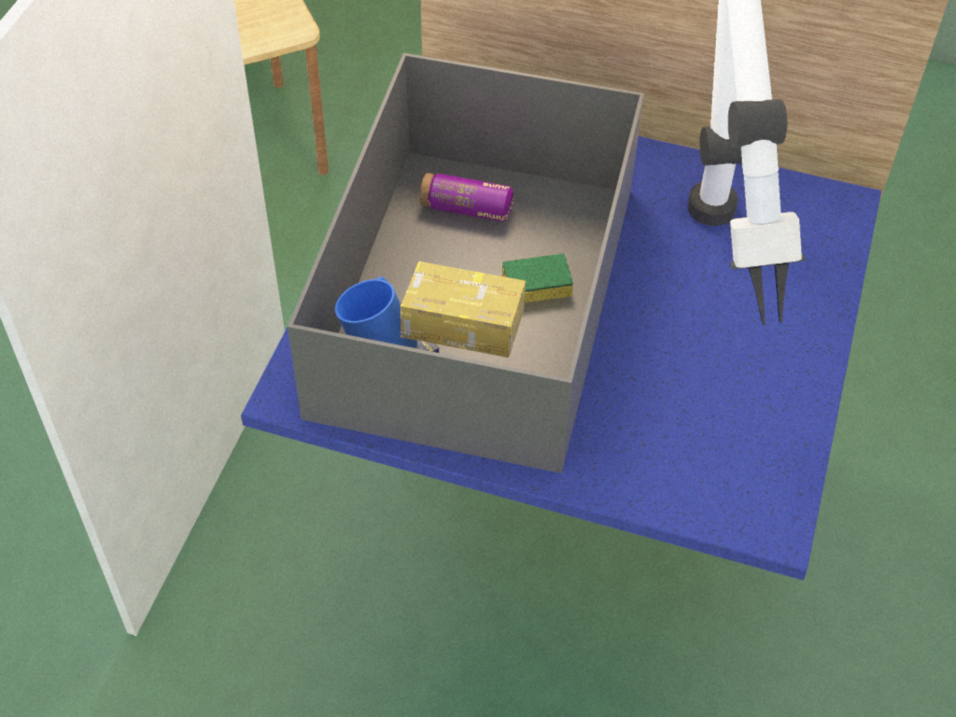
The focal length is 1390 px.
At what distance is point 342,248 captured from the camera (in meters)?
2.112

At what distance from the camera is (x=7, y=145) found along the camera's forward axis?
1.941 m

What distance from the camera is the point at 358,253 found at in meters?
2.224

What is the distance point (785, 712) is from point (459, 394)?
1.249m

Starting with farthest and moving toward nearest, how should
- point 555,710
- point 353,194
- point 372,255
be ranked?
point 555,710 > point 372,255 > point 353,194

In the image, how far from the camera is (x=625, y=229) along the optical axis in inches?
92.32

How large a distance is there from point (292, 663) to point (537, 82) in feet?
4.300

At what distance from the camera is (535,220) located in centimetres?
235.0

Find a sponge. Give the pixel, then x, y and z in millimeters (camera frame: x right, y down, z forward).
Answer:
(541, 276), at (102, -131, 2228)

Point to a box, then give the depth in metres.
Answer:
(462,309), 1.960 metres

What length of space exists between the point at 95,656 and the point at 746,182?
5.560 feet

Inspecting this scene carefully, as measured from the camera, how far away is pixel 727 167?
2265mm

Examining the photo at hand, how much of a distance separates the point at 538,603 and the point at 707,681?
0.381m

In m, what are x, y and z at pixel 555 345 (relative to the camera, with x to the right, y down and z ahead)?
(0.121, -0.020, 2.183)

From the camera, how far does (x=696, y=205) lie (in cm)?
233.4

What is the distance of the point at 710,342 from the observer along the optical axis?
219.6 cm

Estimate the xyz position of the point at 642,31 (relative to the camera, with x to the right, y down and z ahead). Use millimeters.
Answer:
(285, -566, 2407)

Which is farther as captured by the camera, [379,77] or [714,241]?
[379,77]

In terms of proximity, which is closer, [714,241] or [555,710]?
[714,241]
